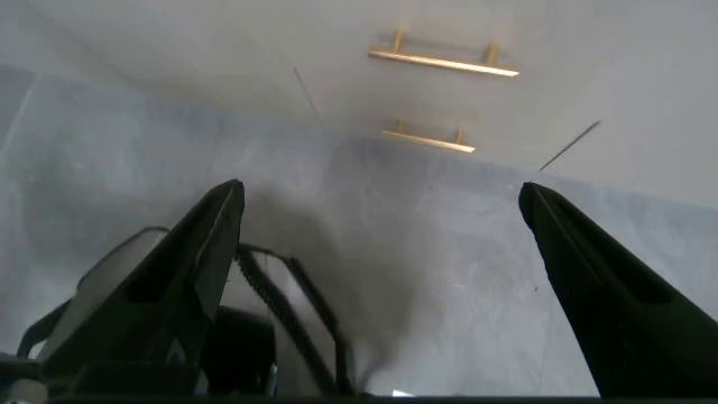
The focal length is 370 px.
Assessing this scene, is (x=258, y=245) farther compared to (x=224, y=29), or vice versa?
(x=258, y=245)

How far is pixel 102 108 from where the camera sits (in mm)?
903

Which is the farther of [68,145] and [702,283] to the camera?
[68,145]

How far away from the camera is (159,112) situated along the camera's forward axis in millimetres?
878

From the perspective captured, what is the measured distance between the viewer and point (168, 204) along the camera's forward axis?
2.771 feet

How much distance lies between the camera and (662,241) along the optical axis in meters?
0.64

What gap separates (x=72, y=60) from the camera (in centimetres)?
65.1

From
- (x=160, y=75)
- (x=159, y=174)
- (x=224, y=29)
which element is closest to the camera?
(x=224, y=29)

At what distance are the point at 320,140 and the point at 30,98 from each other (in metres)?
0.77

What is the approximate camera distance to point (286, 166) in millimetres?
807

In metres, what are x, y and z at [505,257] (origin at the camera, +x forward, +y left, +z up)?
(0.737, -0.299, -0.113)

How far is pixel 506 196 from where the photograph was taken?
0.72 m

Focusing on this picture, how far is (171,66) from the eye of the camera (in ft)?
1.86

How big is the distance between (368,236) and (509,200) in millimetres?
292

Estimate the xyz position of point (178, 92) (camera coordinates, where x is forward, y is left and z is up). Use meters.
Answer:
(0.671, 0.326, 0.200)

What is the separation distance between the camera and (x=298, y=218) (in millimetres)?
791

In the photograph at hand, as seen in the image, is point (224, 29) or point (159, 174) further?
point (159, 174)

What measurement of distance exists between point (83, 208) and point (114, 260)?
0.39 m

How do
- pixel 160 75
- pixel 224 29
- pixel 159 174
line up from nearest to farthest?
pixel 224 29
pixel 160 75
pixel 159 174

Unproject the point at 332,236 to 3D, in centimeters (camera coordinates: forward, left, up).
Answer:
(77.9, 5.1, -7.4)

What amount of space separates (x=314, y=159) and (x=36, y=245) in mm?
725

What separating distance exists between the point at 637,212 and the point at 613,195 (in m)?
0.05

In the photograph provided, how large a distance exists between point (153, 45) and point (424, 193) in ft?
1.71
